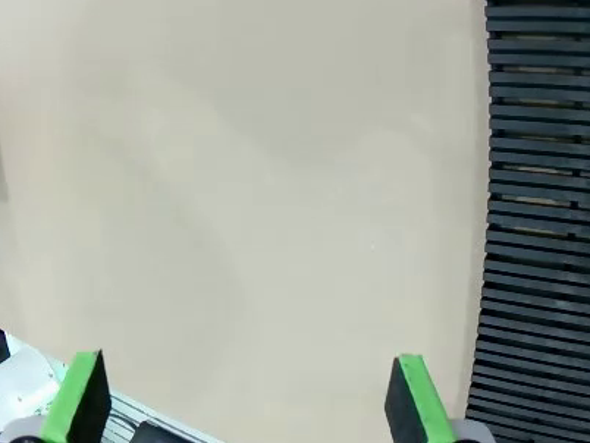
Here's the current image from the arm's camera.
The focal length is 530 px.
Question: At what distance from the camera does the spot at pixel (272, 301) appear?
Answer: Approximately 379 millimeters

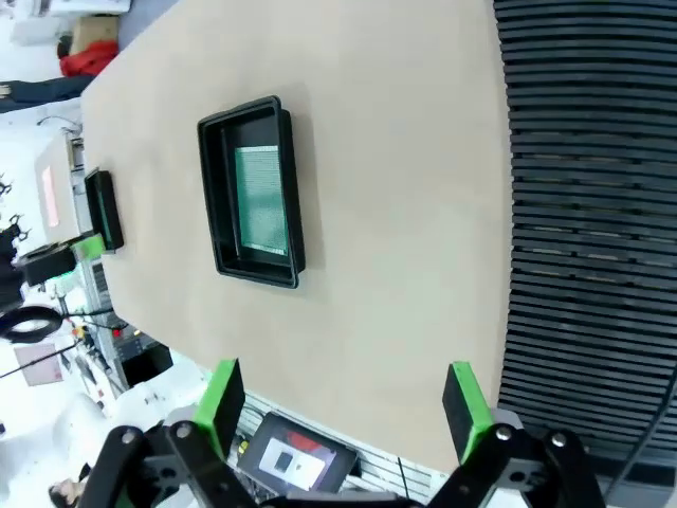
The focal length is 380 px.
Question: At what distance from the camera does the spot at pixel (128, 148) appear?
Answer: Approximately 603 millimeters

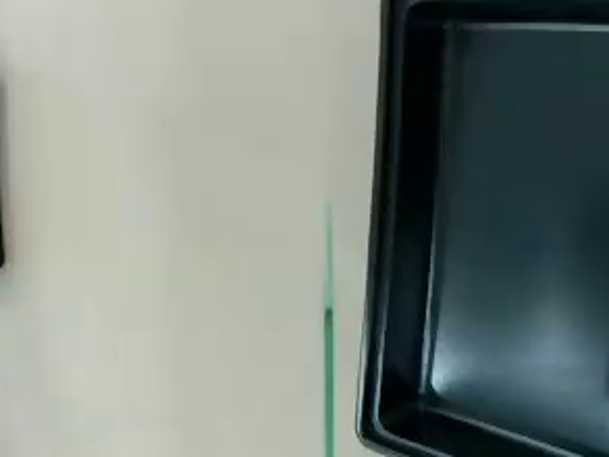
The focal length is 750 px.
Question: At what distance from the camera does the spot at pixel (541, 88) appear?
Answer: Approximately 268 millimeters

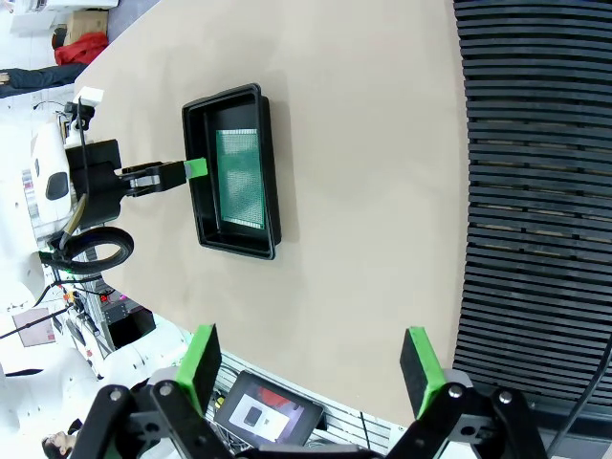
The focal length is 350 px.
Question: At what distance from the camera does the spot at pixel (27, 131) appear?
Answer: Approximately 2299 millimeters

